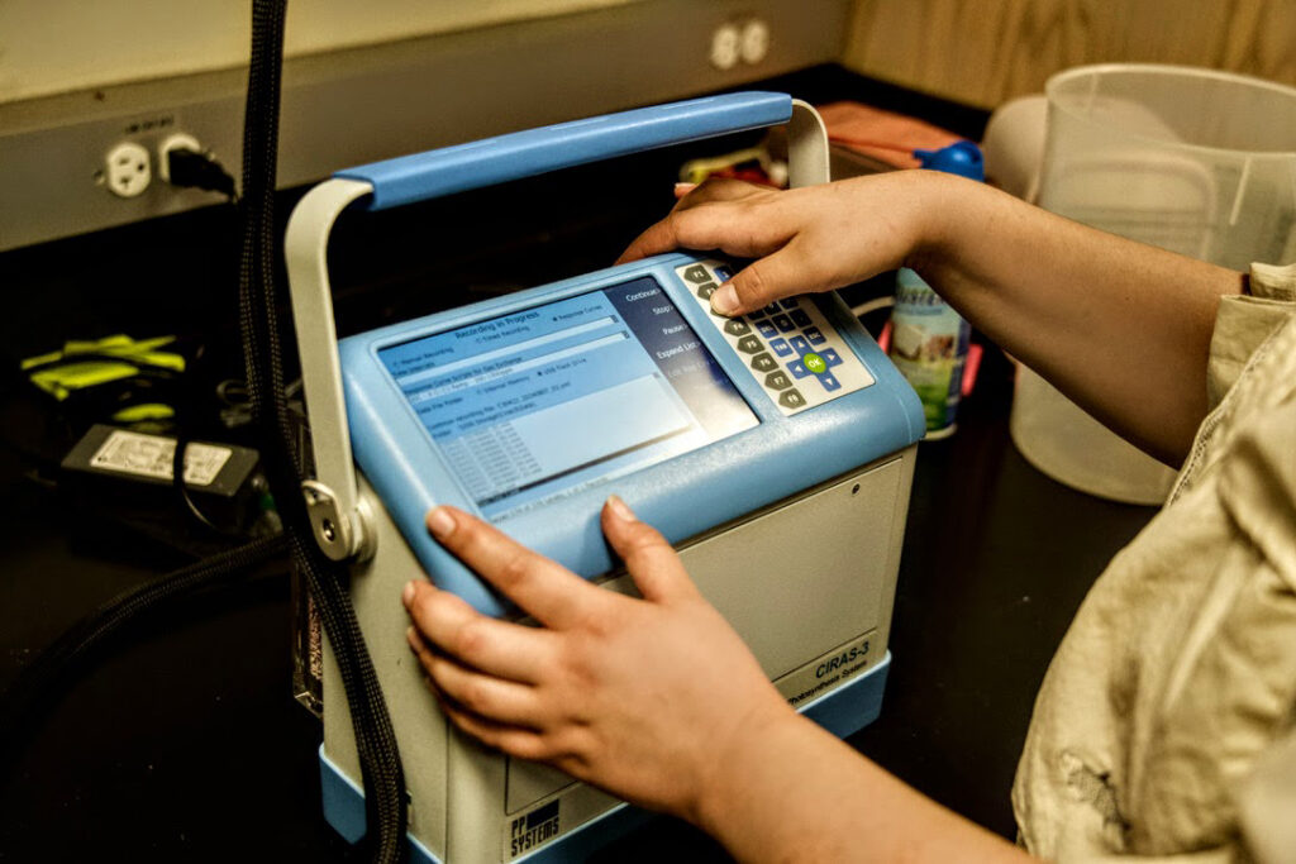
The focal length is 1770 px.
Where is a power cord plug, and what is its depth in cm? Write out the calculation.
Location: (194, 167)
Edge pixels: (160, 148), (237, 196)
Size in pixels = sqrt((237 - 160)^2 + (196 - 148)^2) = 91 px
Physical size ≈ 5.6 cm
Depth = focal length * physical size / size in pixels = 1770 * 5.6 / 91 = 108.9 cm
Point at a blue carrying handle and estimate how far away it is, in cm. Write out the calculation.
Location: (562, 147)
Edge pixels: (341, 177), (789, 100)
Size in pixels = sqrt((789 - 341)^2 + (177 - 100)^2) = 455 px
Physical size ≈ 20.2 cm
Depth = focal length * physical size / size in pixels = 1770 * 20.2 / 455 = 78.6 cm
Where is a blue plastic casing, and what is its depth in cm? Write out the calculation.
Location: (651, 486)
Edge pixels: (356, 454), (920, 419)
Size in pixels = sqrt((920 - 356)^2 + (454 - 419)^2) = 565 px
Physical size ≈ 25.2 cm
Depth = focal length * physical size / size in pixels = 1770 * 25.2 / 565 = 78.9 cm
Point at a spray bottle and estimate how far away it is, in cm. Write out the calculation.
Location: (933, 318)
Edge pixels: (928, 437), (947, 147)
Size in pixels = sqrt((947 - 928)^2 + (437 - 147)^2) = 291 px
Physical size ≈ 18.7 cm
Depth = focal length * physical size / size in pixels = 1770 * 18.7 / 291 = 113.7 cm
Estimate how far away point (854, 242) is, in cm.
87.0
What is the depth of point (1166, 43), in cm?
136.4
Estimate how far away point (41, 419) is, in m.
1.09
